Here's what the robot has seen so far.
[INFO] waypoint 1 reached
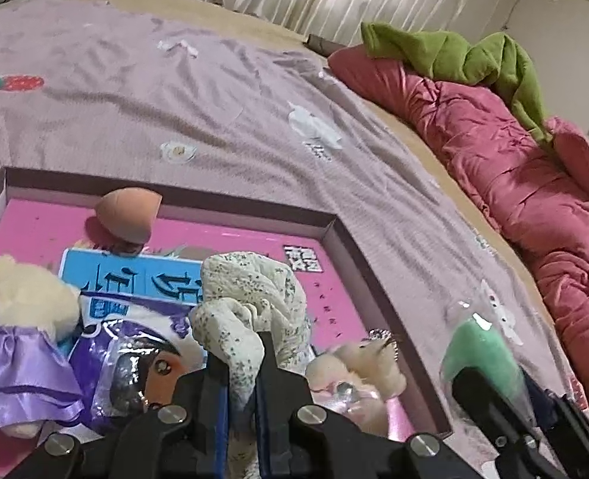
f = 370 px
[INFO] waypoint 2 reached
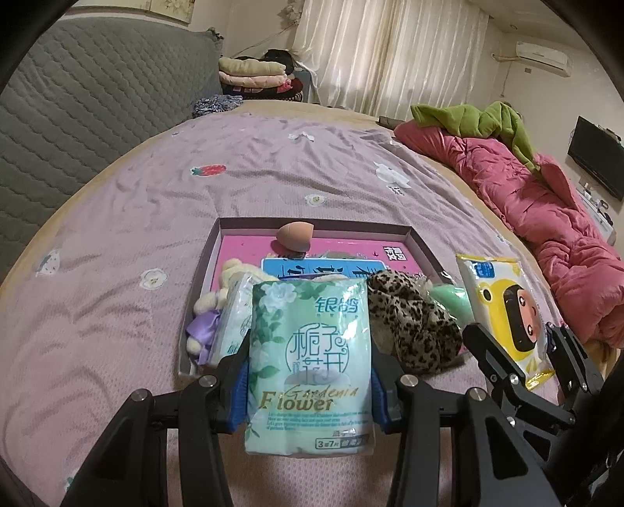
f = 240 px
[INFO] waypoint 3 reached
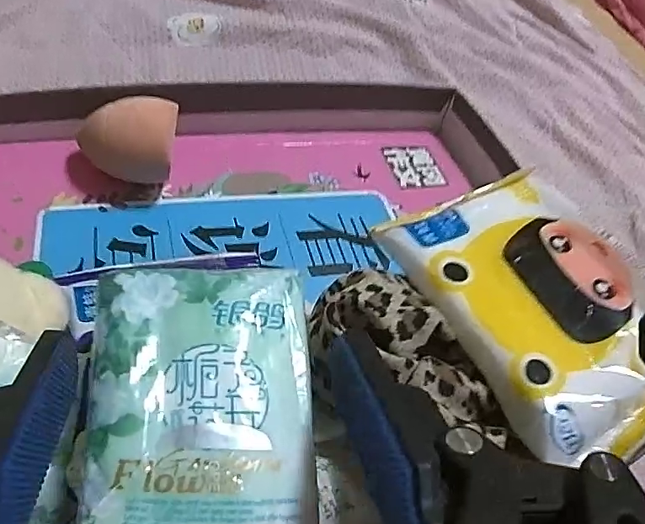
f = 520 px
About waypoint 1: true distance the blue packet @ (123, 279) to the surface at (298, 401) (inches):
7.1
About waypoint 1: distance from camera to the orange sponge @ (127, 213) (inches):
9.1
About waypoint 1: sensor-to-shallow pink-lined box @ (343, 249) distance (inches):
13.1
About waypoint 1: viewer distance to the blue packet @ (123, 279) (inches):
8.8
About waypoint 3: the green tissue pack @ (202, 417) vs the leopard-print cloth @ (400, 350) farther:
leopard-print cloth
